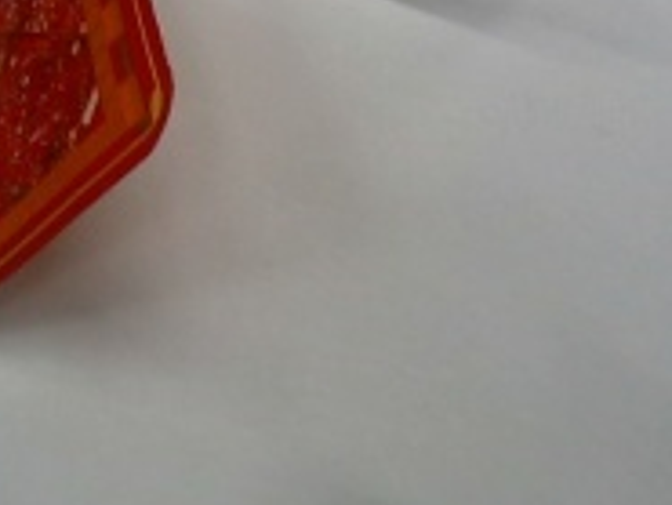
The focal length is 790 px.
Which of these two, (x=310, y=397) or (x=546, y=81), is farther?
(x=546, y=81)

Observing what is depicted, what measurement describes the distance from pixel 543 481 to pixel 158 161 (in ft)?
0.372

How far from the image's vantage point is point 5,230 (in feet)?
0.488

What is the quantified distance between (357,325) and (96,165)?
0.064 meters

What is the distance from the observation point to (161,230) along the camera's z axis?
0.593ft

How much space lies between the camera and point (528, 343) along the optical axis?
16.7 cm

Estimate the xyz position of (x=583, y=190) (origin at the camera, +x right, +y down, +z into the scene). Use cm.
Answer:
(5.5, -1.4, 19.1)

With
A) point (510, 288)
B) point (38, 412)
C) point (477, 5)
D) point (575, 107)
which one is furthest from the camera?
point (477, 5)

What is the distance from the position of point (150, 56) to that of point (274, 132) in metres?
0.068

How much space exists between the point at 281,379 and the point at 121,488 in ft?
0.125

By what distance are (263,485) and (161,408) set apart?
1.02 inches

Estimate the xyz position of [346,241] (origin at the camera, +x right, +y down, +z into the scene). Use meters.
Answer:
(0.002, -0.002, 0.181)

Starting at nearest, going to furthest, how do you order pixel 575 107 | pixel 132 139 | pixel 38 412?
pixel 132 139 < pixel 38 412 < pixel 575 107

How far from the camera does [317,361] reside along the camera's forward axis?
6.37 inches

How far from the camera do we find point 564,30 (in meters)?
0.226

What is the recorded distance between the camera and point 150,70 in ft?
0.435

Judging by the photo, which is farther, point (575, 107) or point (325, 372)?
point (575, 107)

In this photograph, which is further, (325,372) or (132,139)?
(325,372)

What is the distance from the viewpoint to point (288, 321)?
0.167 m

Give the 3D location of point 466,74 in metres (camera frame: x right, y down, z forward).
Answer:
(0.033, -0.046, 0.214)

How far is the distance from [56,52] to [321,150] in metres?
0.069

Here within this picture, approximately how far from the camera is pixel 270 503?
144 mm

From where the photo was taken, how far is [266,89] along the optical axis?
0.688 feet
